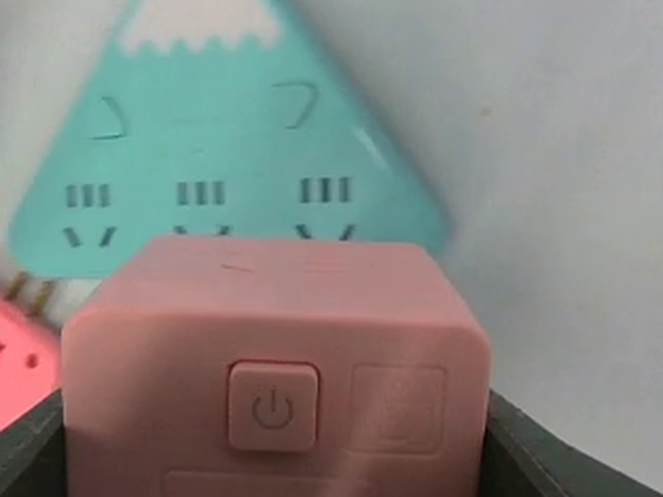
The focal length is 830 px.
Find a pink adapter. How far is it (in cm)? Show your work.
Location: (278, 398)
Opposite edges: (68, 453), (477, 470)
Size in pixels = sqrt((477 - 68)^2 + (470 - 453)^2) = 409 px
Actual size ≈ 5.7 cm
Depth = focal length * actual size / size in pixels = 830 * 5.7 / 409 = 11.6 cm
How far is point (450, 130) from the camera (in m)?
0.287
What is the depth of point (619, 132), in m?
0.271
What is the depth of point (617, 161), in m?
0.271
